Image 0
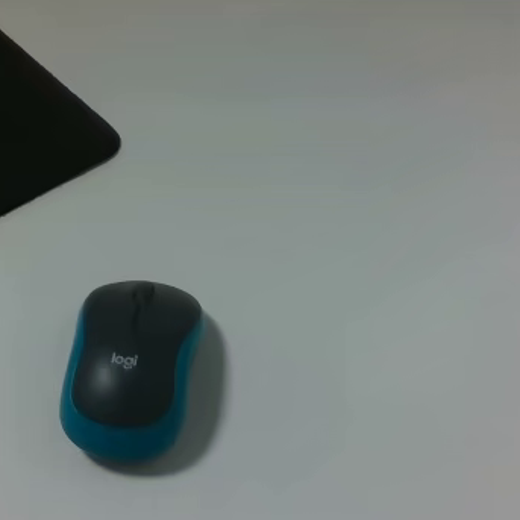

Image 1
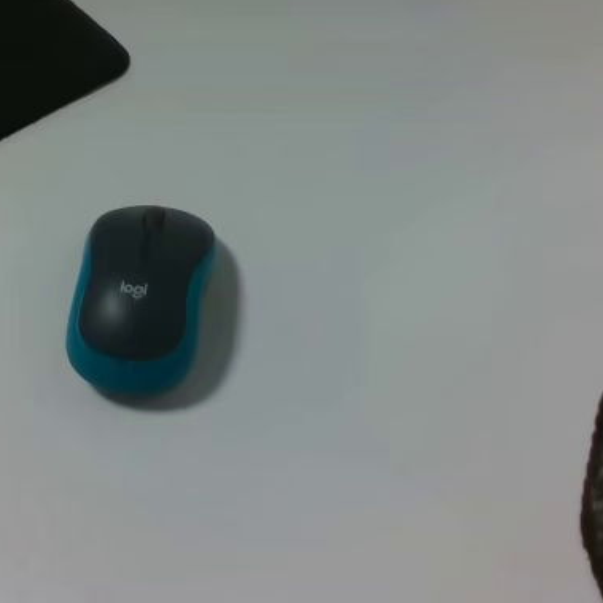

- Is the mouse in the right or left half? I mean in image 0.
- Left.
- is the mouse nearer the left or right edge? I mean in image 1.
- Left.
